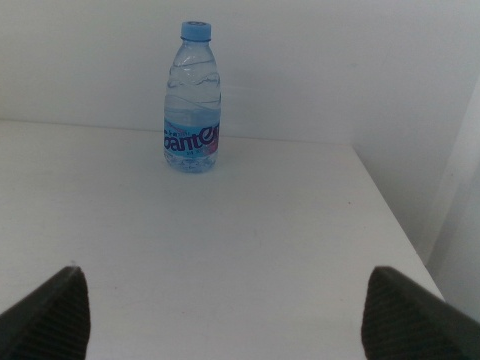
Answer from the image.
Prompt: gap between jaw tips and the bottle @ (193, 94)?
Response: 397 mm

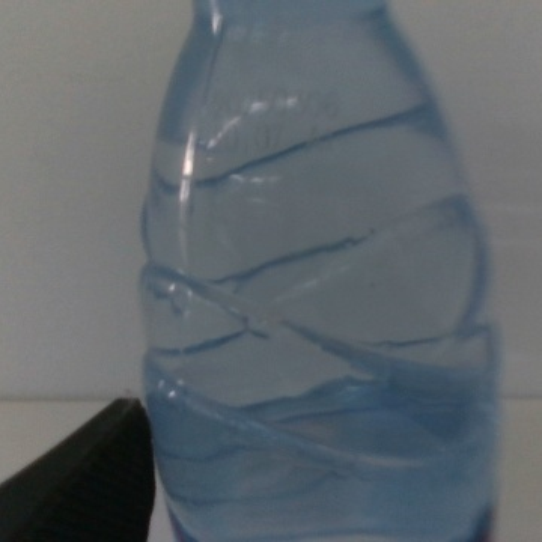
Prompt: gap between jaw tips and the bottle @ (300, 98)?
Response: 126 mm

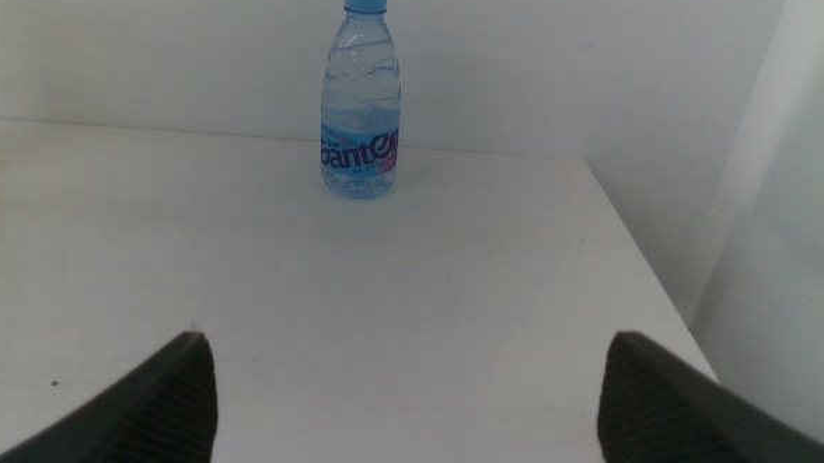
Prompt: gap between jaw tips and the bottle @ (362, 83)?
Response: 398 mm

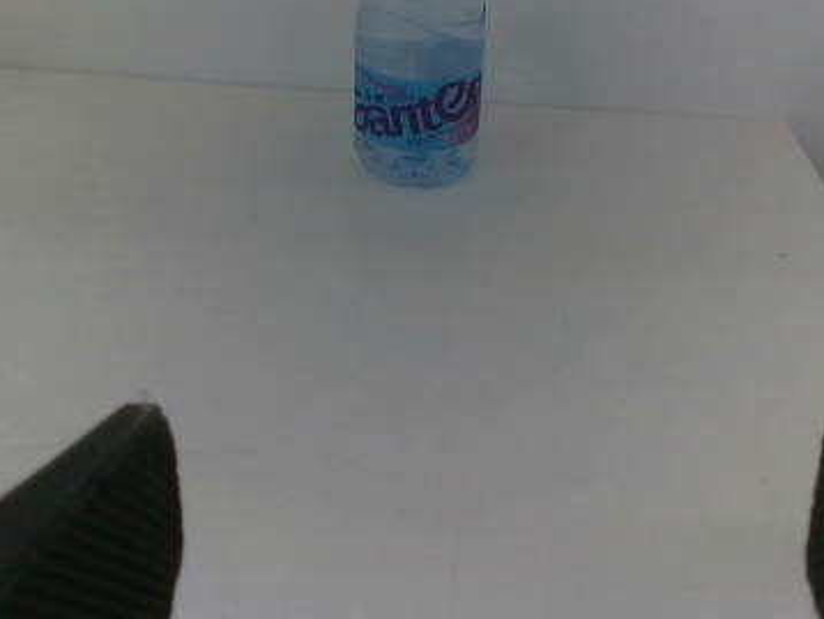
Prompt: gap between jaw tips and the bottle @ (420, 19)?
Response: 397 mm

